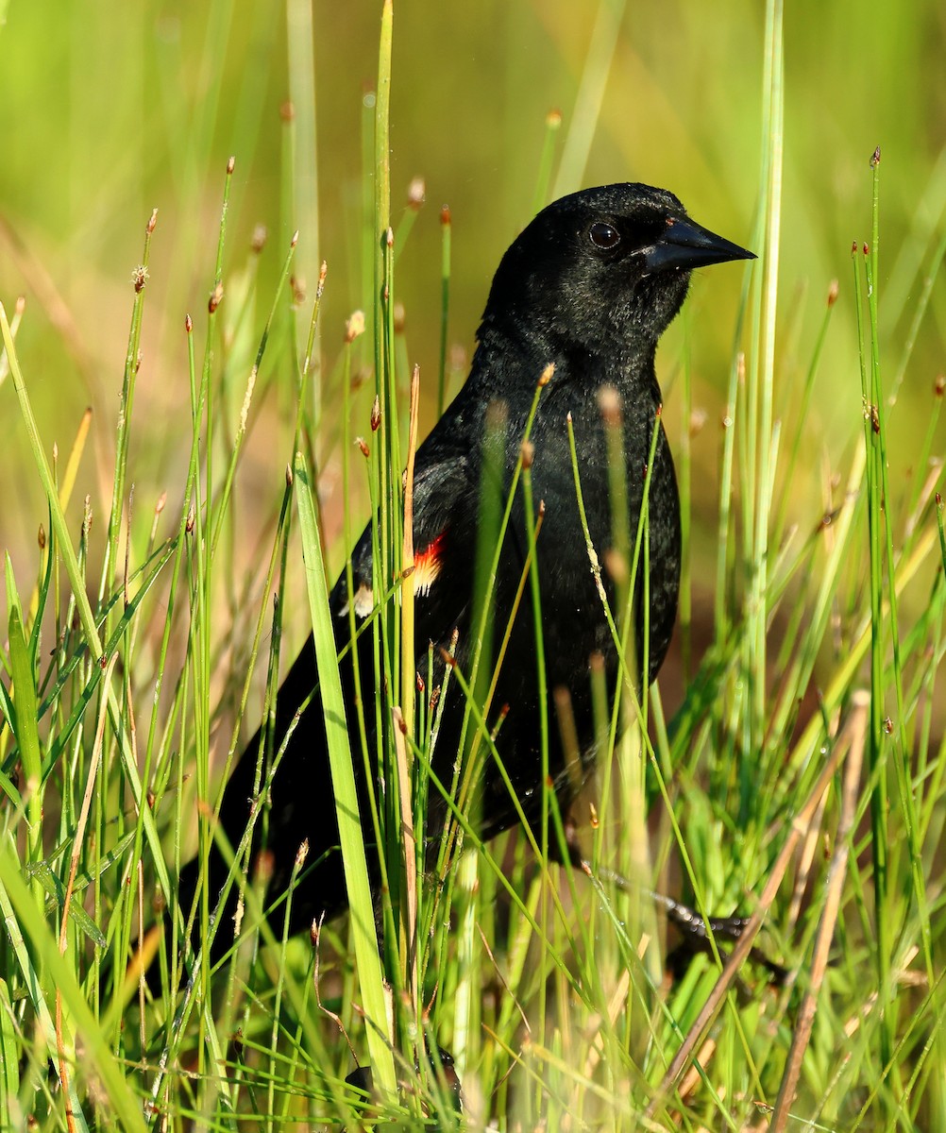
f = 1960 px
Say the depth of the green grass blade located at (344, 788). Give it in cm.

Approximately 40.3 cm.

